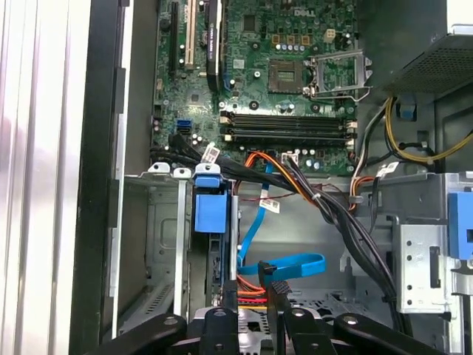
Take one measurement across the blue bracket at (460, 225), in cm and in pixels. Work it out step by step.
Real span ≈ 4.5 cm
Edge pixels: (460, 192), (460, 259)
Span in pixels = 259 - 192 = 67 px
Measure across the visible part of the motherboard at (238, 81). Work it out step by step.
Real span ≈ 23.9 cm
Edge pixels: (156, 77), (359, 88)
Span in pixels = sqrt((359 - 156)^2 + (88 - 77)^2) = 203 px
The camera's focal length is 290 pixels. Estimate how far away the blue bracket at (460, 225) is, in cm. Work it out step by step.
Depth = focal length * real span / span in pixels = 290 * 4.5 / 67 = 19.5 cm
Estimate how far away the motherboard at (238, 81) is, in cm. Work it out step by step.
Depth = focal length * real span / span in pixels = 290 * 23.9 / 203 = 34.1 cm
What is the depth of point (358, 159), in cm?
35.1
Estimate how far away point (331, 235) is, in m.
0.363
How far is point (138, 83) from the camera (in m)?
0.284
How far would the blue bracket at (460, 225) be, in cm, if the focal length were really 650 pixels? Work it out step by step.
Depth = focal length * real span / span in pixels = 650 * 4.5 / 67 = 43.7 cm
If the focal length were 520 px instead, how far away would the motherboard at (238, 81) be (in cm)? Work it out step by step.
Depth = focal length * real span / span in pixels = 520 * 23.9 / 203 = 61.2 cm
